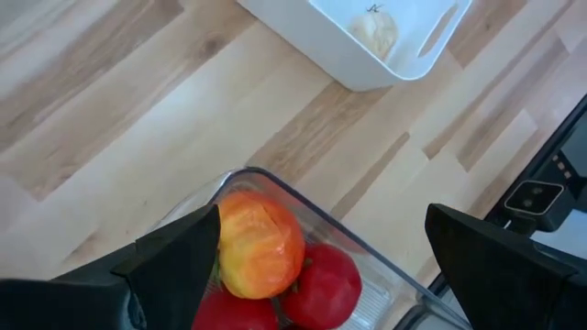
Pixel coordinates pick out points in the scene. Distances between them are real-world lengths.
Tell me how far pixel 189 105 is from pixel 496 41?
0.35 m

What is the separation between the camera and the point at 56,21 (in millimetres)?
230

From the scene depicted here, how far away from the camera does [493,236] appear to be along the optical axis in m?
0.08

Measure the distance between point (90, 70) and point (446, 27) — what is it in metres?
0.29

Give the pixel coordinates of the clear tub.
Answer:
[368,259]

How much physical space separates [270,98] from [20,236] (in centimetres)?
22.9

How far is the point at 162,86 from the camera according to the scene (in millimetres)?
252

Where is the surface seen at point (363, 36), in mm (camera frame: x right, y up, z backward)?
(67, 132, -295)

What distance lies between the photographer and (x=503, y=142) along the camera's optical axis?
349 millimetres

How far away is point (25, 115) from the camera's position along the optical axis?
22.7 centimetres

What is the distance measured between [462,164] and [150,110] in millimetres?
326

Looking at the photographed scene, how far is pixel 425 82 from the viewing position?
31.9 centimetres

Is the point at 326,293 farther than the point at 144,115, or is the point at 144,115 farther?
the point at 144,115

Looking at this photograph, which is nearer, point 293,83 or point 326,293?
point 326,293

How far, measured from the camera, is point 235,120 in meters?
0.27

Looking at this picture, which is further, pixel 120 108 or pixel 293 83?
pixel 293 83

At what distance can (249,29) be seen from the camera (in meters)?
0.27

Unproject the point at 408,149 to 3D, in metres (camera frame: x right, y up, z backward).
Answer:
(0.120, 0.019, -0.316)
